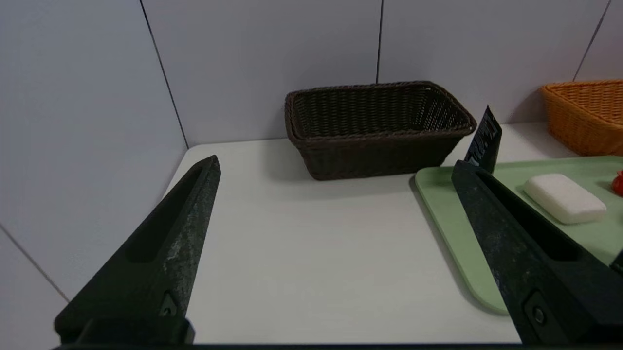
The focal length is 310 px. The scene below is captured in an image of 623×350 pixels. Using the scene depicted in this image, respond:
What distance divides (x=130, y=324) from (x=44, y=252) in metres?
0.331

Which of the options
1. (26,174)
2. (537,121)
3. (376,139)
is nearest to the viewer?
(26,174)

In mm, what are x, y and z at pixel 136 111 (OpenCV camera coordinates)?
(-266, -95, 481)

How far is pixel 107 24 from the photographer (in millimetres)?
420

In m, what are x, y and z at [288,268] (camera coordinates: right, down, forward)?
(-0.026, 0.123, 0.403)

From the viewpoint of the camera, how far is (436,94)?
0.584m

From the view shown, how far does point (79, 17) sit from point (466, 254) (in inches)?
21.85

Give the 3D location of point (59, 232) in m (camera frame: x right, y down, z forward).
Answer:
(-0.256, 0.061, 0.319)

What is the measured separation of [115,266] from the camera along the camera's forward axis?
70mm

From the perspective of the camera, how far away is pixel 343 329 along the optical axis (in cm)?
33.6

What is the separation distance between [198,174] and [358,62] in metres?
0.544

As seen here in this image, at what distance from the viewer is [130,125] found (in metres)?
0.463

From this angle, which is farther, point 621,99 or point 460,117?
point 621,99

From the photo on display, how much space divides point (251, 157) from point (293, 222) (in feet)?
0.656

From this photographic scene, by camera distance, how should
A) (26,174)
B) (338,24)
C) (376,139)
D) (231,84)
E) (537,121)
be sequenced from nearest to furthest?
(26,174), (376,139), (338,24), (231,84), (537,121)

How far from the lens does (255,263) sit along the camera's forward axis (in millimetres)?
412

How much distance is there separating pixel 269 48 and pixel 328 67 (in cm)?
11.5

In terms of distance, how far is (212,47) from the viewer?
56.2 centimetres

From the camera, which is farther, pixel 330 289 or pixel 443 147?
pixel 443 147

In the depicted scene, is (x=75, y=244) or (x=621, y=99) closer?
(x=75, y=244)

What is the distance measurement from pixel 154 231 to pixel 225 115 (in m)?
0.590

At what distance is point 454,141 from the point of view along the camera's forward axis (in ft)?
1.553

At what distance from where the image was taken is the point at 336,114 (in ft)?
2.041
